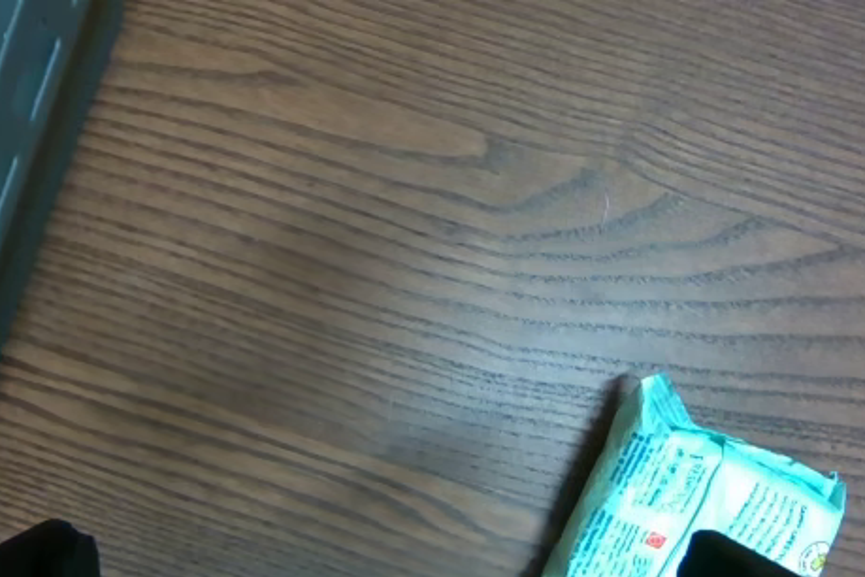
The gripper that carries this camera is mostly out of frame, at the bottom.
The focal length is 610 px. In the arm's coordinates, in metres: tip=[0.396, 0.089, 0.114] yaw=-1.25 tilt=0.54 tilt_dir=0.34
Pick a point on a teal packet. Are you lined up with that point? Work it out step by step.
Teal packet: pixel (683, 481)
Going straight down, the gripper lands at: (382, 467)
Error right in the image ≈ 0.091 m
Error up in the image ≈ 0.000 m
Image right, in the arm's axes = (cos(yaw), sin(yaw)) = (cos(-1.25), sin(-1.25)) = (0.315, -0.949)
Image up, in the arm's axes = (-sin(yaw), cos(yaw)) = (0.949, 0.315)
Move = error right * image right + error up * image up = 0.091 * (0.315, -0.949) + 0.000 * (0.949, 0.315) = (0.029, -0.086) m
New position = tip + move = (0.396, 0.089) + (0.029, -0.086) = (0.425, 0.003) m
Length of the move = sqrt(0.029^2 + (-0.086)^2) = 0.091 m
Lined up (within 0.02 m)? 0.091 >= 0.02, so no
